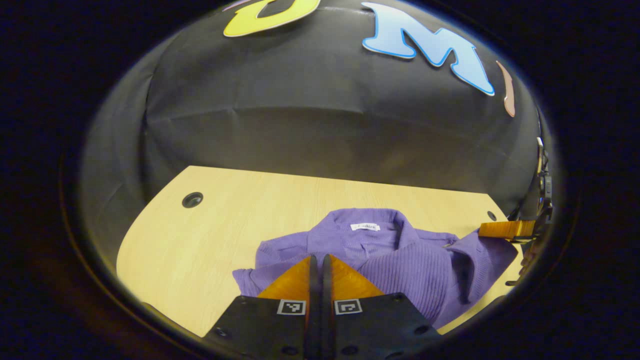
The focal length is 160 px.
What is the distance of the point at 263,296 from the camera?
0.220 feet

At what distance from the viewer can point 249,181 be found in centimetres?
39.6

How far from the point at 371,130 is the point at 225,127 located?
1.284ft

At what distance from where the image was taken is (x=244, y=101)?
1.088ft

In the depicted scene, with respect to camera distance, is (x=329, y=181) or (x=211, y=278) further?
(x=329, y=181)

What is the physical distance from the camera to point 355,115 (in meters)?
0.314

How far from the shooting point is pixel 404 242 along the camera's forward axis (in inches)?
8.96

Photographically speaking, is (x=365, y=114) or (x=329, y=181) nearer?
(x=365, y=114)

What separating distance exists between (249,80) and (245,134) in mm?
172

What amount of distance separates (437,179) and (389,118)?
25.9 cm

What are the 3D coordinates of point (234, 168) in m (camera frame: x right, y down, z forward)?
(-0.261, -0.053, 0.443)

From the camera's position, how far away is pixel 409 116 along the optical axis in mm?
290

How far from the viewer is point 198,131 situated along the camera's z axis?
15.46 inches

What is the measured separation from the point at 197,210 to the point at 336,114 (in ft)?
1.307

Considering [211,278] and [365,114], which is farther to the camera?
[365,114]

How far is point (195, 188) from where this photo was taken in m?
0.342

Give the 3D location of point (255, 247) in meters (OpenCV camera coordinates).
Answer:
(-0.108, 0.122, 0.238)
